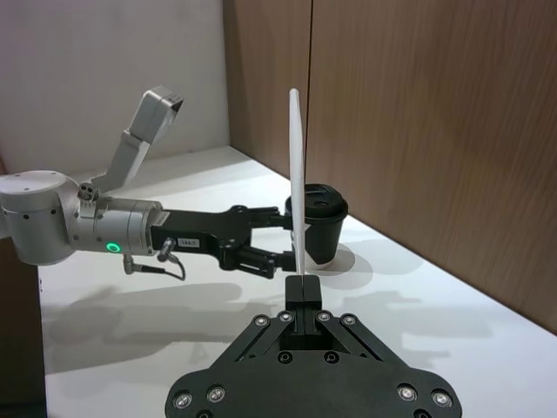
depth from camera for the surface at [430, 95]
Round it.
Around 45 cm.
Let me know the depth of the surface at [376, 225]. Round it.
Depth: 60 cm.
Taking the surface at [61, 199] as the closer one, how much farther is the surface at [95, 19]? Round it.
About 39 cm.
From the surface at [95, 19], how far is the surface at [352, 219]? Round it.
They're about 67 cm apart.
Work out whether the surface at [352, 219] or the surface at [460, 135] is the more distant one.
Farther: the surface at [352, 219]
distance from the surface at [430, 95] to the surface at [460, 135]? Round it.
Best guess: 7 cm.
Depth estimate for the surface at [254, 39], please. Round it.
Approximately 76 cm.
